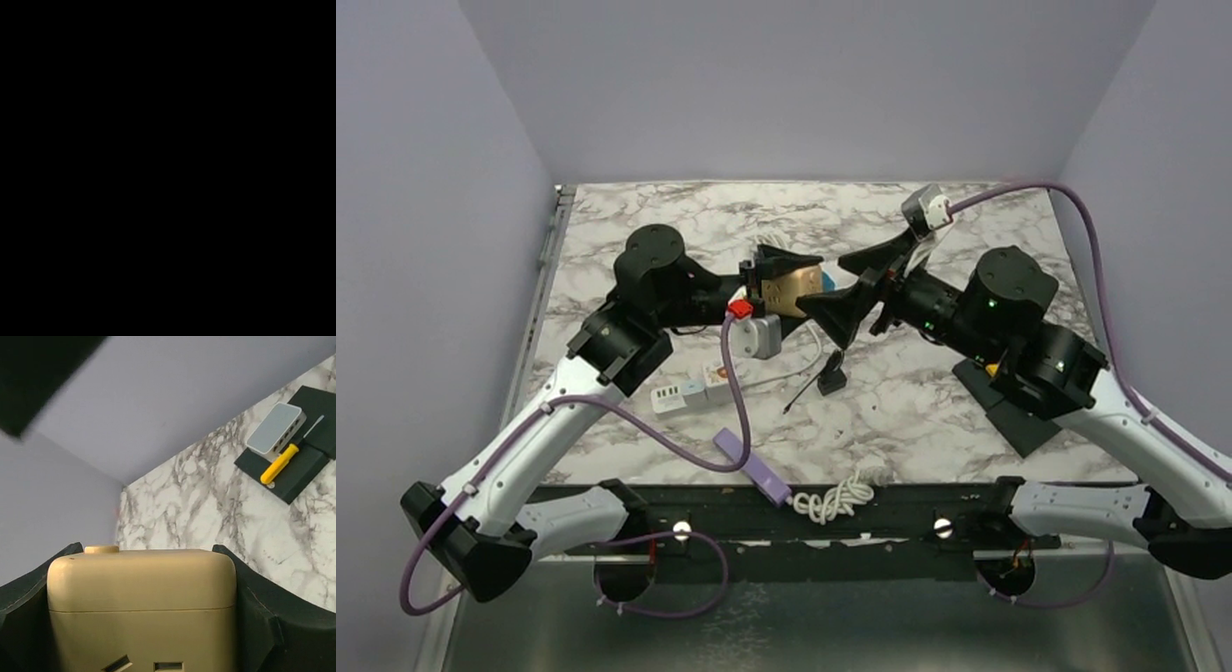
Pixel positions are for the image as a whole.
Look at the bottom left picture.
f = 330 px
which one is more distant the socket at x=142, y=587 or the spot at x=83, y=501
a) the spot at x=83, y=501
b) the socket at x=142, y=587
a)
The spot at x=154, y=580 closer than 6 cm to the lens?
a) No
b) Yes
a)
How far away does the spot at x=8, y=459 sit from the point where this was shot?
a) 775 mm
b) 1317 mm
a)
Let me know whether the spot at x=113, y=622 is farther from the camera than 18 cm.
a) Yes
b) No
b)
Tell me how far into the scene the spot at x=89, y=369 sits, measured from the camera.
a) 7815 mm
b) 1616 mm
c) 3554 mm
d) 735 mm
d)
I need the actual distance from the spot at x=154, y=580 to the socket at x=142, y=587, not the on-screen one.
4 mm.
